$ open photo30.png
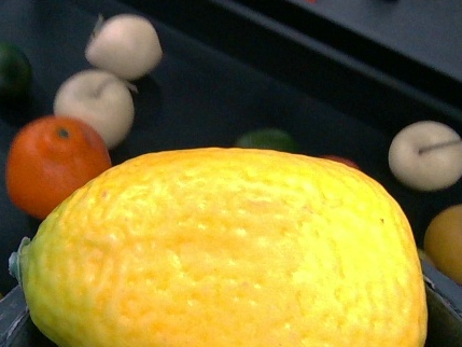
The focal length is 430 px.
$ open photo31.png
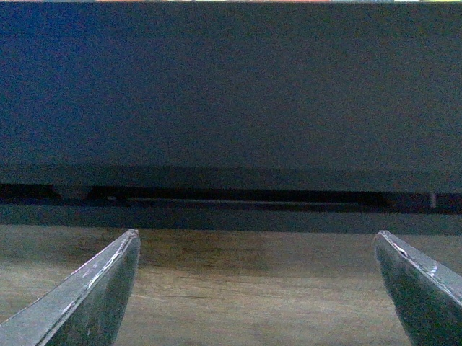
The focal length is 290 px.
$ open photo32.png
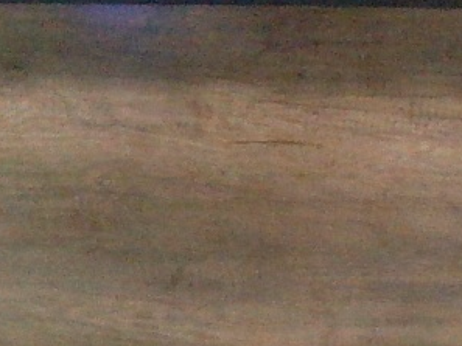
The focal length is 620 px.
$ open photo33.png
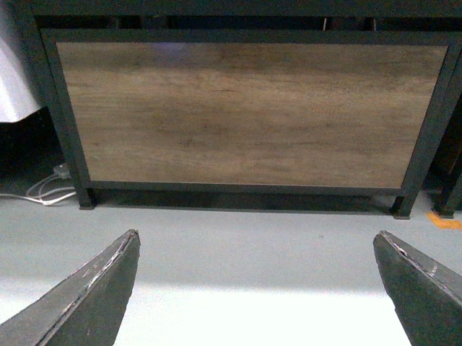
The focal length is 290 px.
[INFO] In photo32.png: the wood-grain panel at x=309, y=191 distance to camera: 0.547 meters
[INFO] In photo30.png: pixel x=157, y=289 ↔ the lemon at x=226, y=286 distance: 0.010 meters
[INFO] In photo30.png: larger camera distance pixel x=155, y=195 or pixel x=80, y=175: pixel x=80, y=175
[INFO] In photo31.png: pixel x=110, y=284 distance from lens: 0.080 meters
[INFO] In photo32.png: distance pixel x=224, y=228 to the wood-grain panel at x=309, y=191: 0.087 meters
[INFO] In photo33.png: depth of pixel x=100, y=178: 0.891 meters
